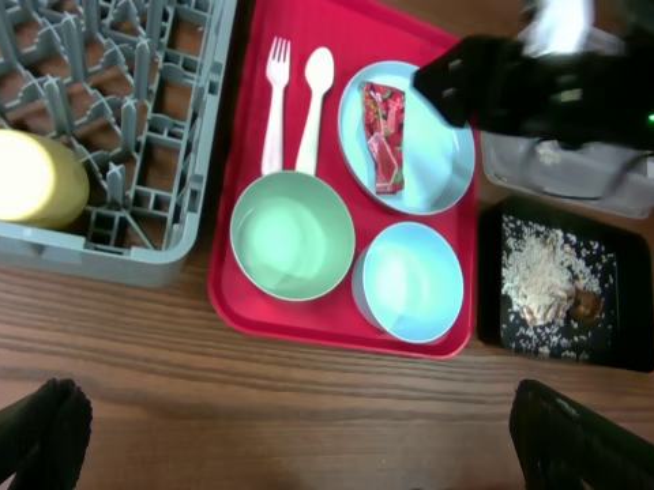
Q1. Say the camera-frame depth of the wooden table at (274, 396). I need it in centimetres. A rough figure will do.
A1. 41

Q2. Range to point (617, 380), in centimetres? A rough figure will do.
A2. 61

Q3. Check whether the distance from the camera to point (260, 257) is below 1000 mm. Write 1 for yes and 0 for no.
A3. 1

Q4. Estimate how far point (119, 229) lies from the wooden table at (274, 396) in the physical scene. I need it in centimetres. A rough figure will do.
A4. 21

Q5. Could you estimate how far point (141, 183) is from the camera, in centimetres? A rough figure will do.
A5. 39

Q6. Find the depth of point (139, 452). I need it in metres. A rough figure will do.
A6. 0.35

